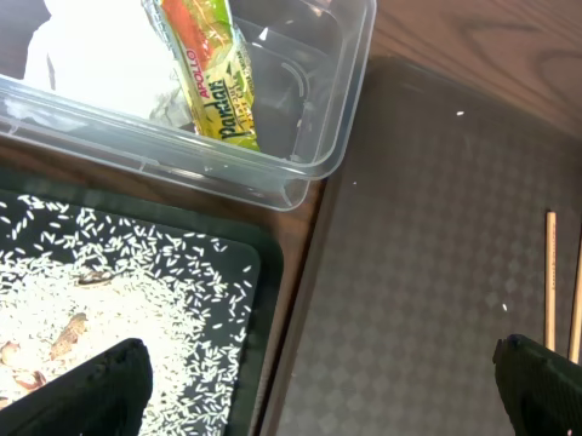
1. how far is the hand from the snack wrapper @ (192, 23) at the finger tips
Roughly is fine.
24 centimeters
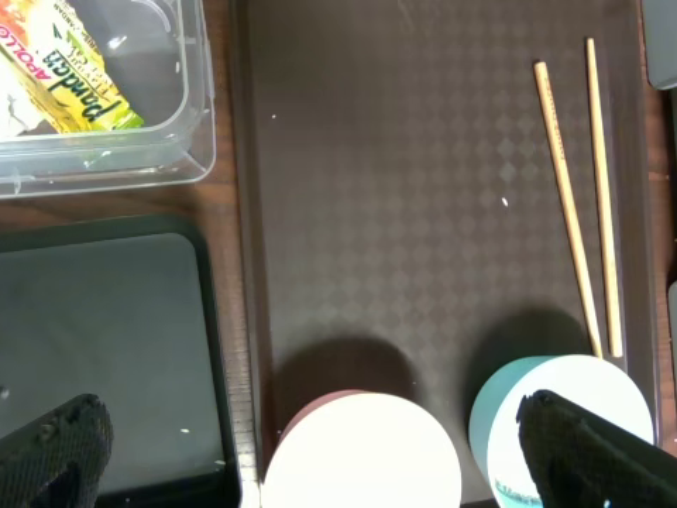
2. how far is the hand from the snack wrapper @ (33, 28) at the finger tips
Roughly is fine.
26 centimeters
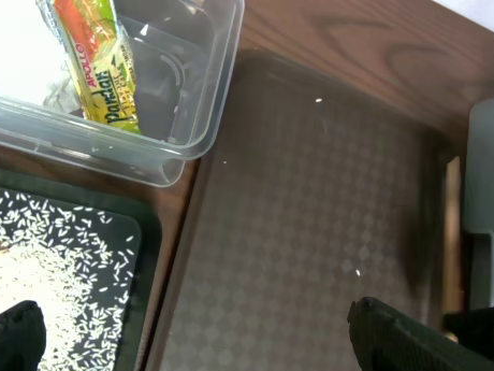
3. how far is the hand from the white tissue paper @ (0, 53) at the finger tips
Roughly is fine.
27 centimeters
